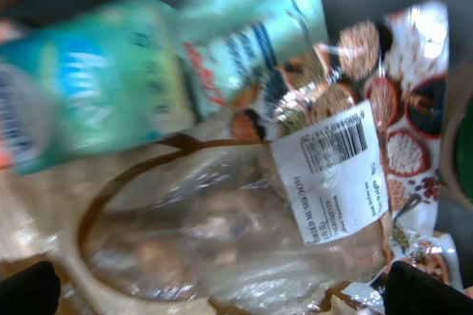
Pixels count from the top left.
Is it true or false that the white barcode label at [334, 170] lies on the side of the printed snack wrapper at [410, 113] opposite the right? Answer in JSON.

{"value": "true"}

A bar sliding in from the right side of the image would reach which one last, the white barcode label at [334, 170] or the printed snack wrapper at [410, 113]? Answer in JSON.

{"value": "the white barcode label"}

